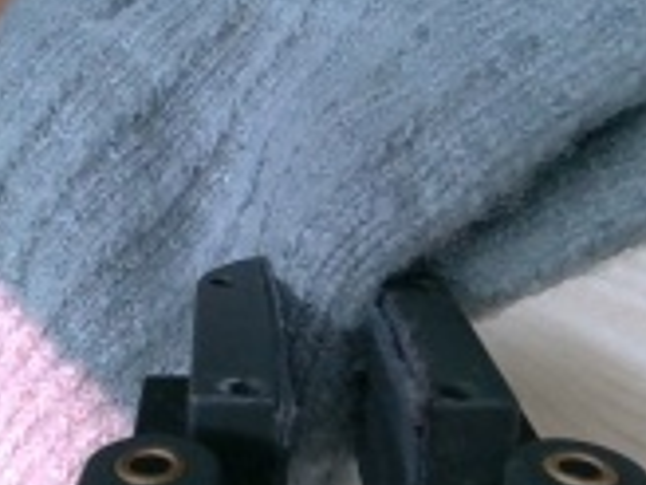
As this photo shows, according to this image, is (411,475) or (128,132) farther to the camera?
(128,132)

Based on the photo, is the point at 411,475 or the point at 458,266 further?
the point at 458,266

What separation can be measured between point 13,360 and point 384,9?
60 millimetres

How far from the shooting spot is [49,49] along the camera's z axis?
0.121 m

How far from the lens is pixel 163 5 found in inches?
4.79

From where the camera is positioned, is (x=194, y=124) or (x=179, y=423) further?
(x=194, y=124)

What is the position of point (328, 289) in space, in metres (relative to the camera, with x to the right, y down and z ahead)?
(0.000, 0.005, 0.094)

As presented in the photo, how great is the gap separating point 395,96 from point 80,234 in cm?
4.1

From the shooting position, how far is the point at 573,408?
0.214 meters

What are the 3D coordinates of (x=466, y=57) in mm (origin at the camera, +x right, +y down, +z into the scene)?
(16, -20, 97)

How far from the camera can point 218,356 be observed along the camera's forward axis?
0.254ft

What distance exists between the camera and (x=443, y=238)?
0.309ft

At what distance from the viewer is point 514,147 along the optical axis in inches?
3.63

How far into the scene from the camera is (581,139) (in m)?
0.098

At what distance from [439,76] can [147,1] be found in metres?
0.049

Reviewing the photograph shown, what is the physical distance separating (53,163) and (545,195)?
2.39 inches

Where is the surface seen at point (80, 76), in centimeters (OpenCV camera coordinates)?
(-3.4, -2.3, 11.6)

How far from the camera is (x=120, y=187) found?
0.105m

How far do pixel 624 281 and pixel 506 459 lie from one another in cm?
16.3

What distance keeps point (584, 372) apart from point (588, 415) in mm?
11

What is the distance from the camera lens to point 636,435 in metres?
0.206
